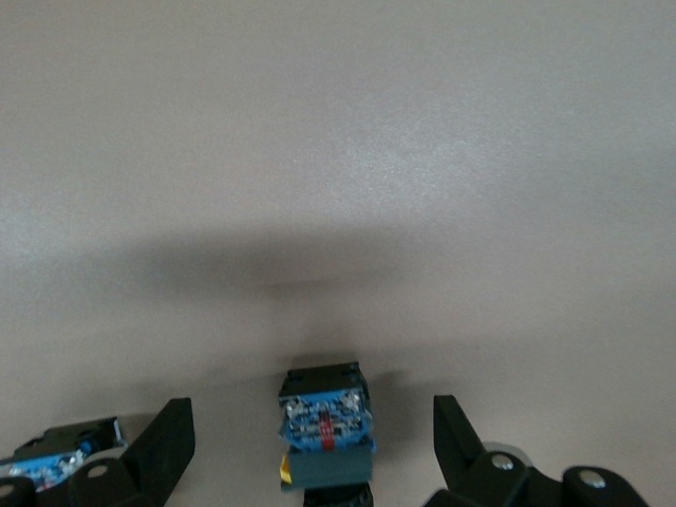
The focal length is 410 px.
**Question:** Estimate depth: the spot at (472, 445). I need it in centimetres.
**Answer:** 11.5 cm

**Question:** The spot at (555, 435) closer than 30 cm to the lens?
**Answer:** yes

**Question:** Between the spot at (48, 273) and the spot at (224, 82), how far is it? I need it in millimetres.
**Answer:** 113 mm

